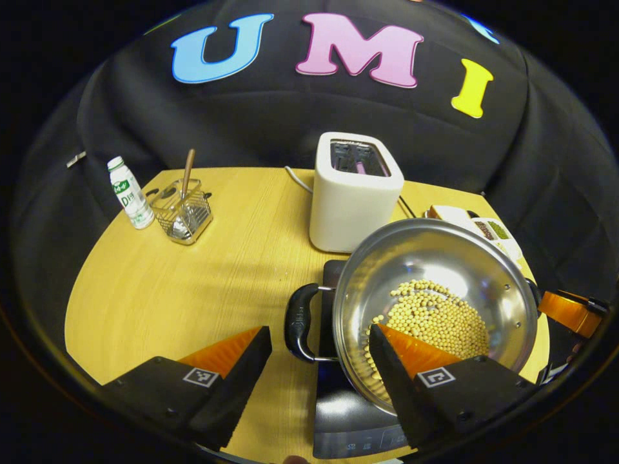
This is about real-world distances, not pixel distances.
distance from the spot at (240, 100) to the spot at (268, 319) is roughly 61.3cm
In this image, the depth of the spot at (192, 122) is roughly 47.2cm.
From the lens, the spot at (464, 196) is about 55.4cm away.
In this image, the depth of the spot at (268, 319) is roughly 26.7cm.
